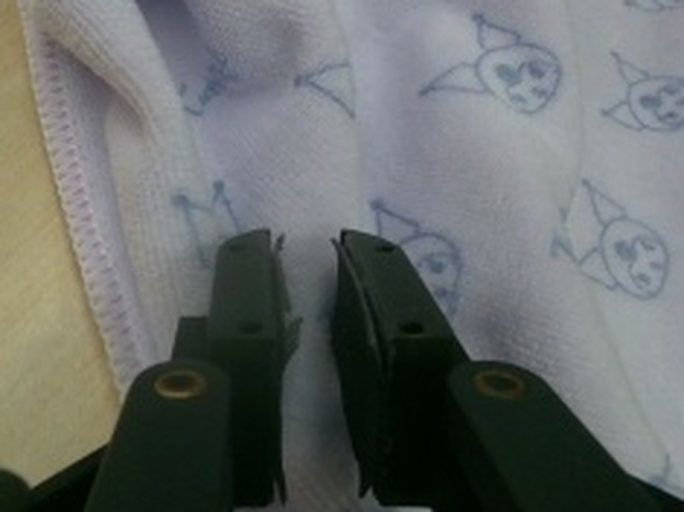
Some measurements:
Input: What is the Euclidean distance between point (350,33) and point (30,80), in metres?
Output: 0.074
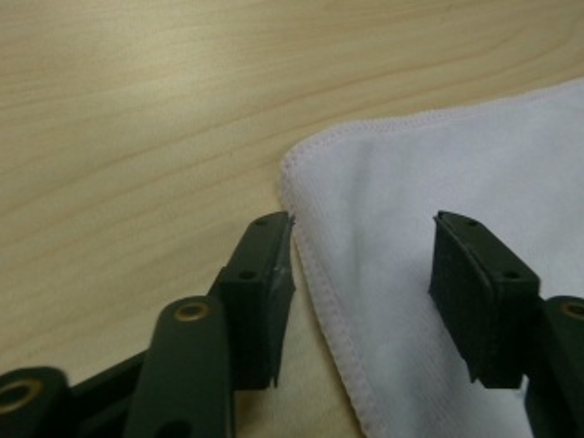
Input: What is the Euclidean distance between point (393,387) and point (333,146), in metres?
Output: 0.073
